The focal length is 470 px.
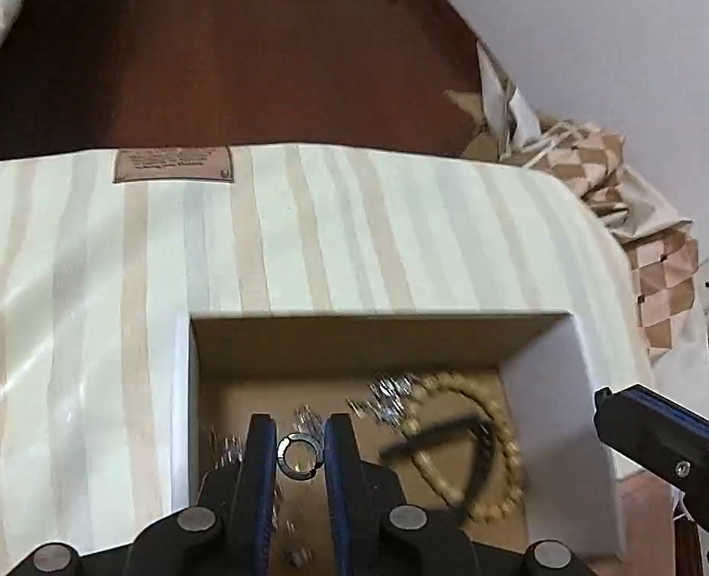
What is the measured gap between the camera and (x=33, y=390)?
0.187 meters

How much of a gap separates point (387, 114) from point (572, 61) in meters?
0.466

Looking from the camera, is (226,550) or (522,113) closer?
(226,550)

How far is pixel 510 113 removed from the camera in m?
0.792

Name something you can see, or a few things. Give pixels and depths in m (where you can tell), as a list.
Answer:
- open white box [561, 398]: 0.214 m
- bead bracelet [512, 473]
- small metal ring [298, 457]

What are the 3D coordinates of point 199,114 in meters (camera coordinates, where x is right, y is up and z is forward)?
(-0.317, 0.367, 0.900)

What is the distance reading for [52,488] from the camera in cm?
17.0

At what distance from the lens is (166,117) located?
875mm

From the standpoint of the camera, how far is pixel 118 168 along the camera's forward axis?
10.11 inches

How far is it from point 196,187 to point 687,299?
0.721 meters

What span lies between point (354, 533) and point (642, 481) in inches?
11.14

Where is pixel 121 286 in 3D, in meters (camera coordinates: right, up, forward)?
(-0.122, 0.001, 0.226)

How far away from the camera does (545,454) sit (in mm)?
221

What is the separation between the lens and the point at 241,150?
0.952 feet

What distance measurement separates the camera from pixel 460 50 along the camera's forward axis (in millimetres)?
1298

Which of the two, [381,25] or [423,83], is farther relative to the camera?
[381,25]

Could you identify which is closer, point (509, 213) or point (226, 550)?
point (226, 550)

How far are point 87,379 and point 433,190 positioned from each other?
0.809 feet
